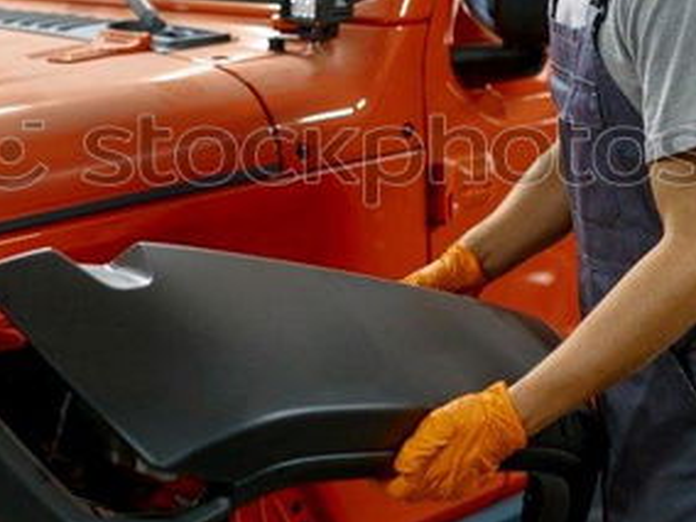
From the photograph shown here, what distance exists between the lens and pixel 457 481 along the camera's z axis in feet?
5.94

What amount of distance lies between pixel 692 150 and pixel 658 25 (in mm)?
150

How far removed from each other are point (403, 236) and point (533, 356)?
51 cm

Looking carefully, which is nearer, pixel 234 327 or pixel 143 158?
pixel 234 327

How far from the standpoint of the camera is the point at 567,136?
2.06 meters

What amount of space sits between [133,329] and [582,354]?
1.69 feet

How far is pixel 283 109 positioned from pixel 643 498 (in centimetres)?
77

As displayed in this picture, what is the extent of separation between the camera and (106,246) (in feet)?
7.02

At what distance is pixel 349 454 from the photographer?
1767 mm

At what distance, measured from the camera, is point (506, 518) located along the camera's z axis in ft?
8.86

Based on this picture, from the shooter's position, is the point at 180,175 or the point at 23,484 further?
the point at 180,175

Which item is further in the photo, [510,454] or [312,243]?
[312,243]

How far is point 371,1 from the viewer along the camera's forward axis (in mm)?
2500

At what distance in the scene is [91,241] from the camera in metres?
2.12

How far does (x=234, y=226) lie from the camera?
226 cm

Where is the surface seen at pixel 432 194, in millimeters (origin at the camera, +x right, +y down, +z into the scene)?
(136, -107, 2513)

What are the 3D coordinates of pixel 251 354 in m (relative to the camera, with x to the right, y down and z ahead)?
(-0.11, 0.10, 1.76)

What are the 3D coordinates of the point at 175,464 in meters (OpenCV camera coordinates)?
(-0.18, 0.21, 1.64)

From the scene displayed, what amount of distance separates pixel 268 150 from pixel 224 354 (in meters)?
0.63

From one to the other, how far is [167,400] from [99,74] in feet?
2.59

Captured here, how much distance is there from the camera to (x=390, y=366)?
6.06 feet
